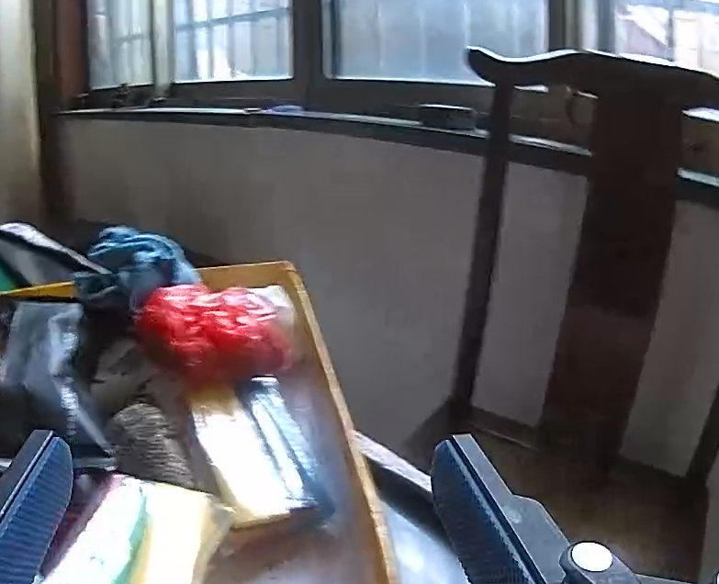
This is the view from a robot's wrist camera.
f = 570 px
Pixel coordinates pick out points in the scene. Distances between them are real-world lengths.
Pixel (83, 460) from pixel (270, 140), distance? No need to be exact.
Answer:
1.09 m.
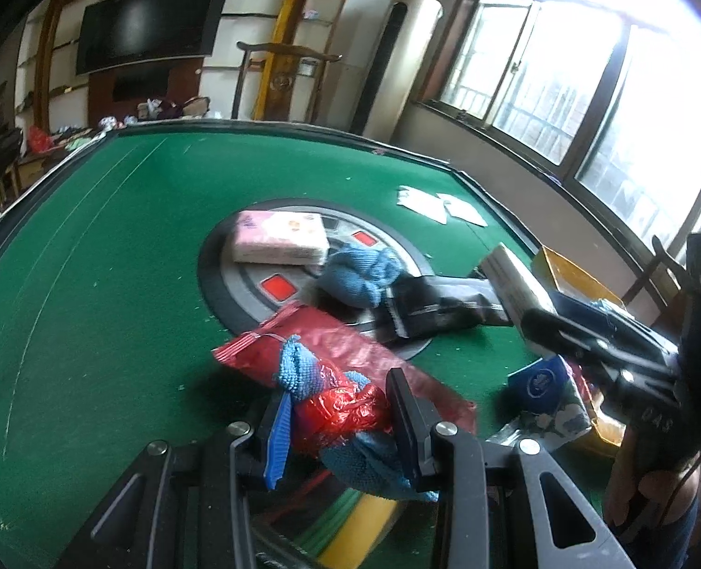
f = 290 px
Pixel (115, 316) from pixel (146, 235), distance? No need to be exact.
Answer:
0.10 m.
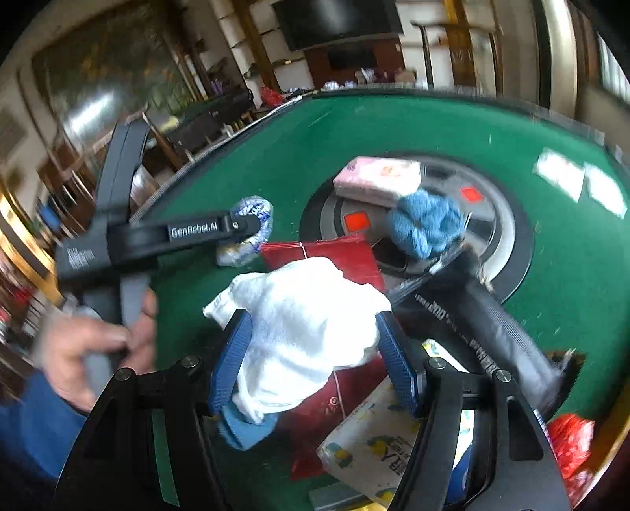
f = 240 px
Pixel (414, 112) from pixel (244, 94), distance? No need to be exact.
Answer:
1.84 m.
